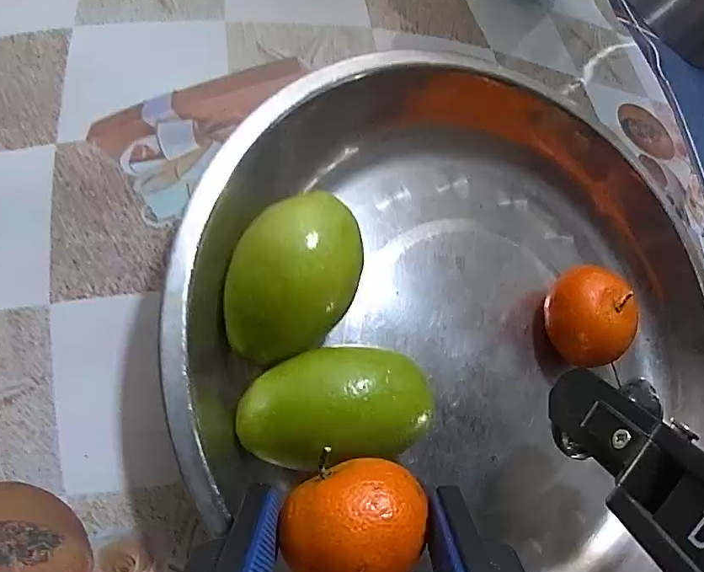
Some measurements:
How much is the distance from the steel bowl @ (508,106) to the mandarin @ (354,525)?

6.9 inches

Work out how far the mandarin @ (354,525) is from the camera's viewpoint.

3.7 inches

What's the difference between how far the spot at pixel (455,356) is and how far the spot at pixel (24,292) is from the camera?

1.6 inches

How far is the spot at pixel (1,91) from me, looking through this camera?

6.3 inches

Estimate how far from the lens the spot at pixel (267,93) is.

7.6 inches

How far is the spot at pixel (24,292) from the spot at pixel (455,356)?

6.0 inches

